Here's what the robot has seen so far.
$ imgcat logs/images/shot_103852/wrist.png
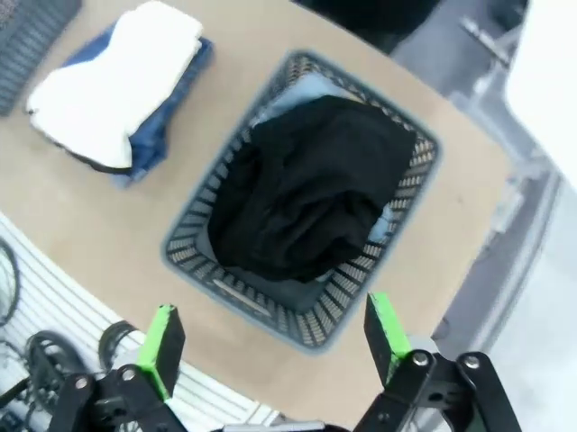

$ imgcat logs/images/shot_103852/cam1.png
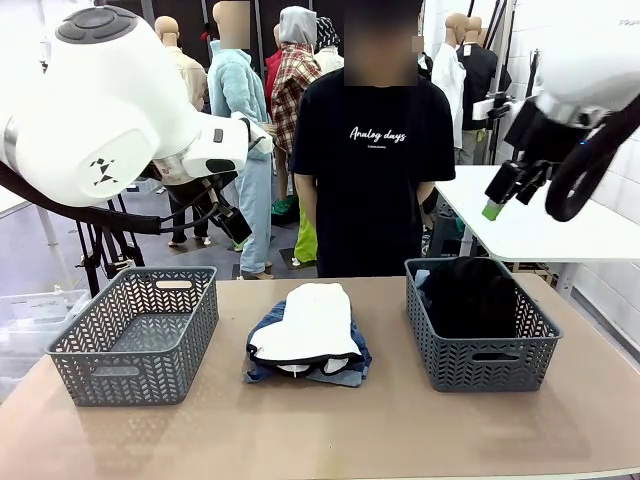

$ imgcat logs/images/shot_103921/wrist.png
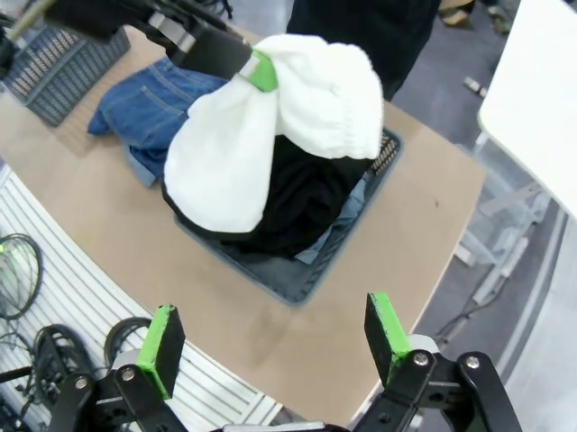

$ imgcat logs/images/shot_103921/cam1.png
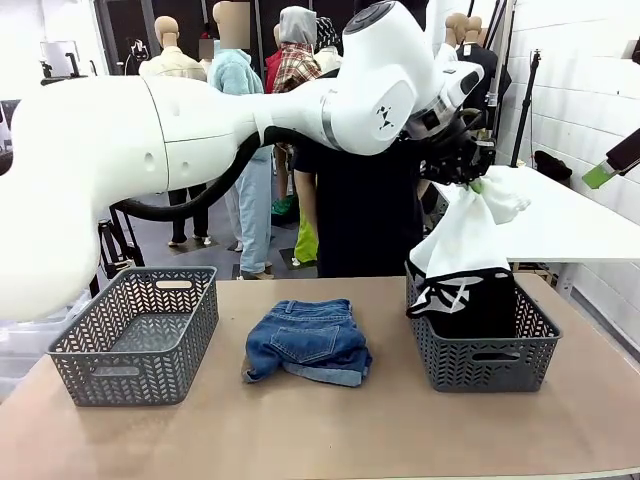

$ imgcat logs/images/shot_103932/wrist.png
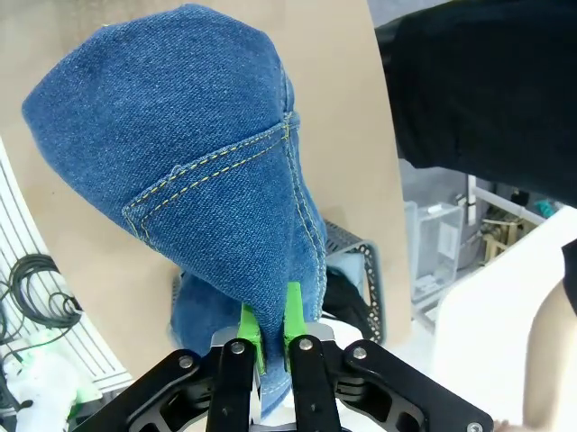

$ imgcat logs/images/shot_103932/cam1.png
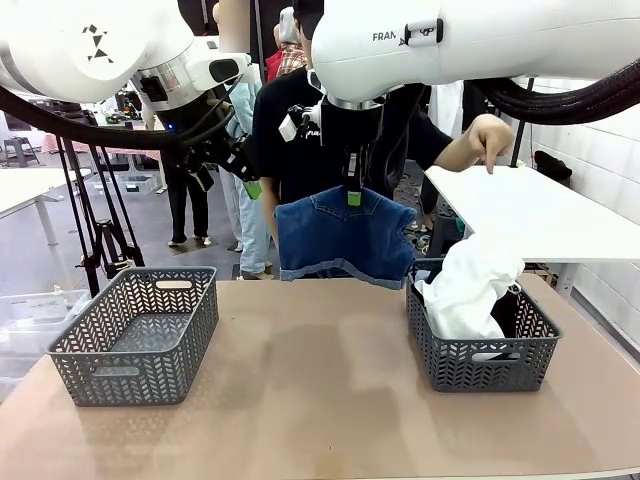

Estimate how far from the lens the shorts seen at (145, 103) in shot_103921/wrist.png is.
0.583 metres

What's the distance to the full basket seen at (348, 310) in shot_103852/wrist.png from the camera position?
0.358 metres

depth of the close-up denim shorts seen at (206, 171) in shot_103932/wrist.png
0.108 metres

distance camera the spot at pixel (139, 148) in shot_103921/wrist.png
0.550 metres

